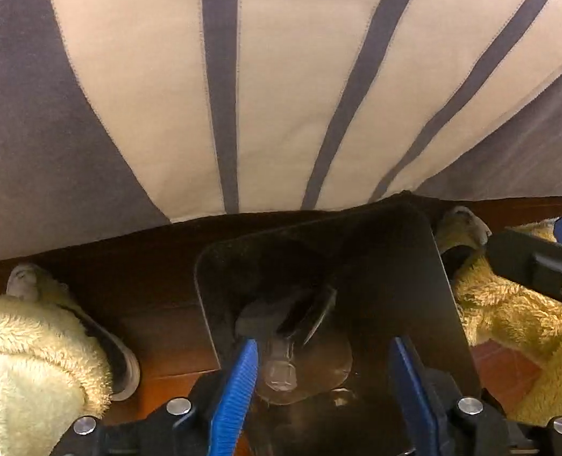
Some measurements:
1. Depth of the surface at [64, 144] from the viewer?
It's roughly 114 mm from the lens.
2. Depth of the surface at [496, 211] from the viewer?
It's roughly 479 mm from the lens.
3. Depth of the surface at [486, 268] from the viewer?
It's roughly 307 mm from the lens.
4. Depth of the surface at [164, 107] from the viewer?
It's roughly 115 mm from the lens.
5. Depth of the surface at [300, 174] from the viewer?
It's roughly 192 mm from the lens.
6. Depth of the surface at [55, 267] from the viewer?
It's roughly 377 mm from the lens.
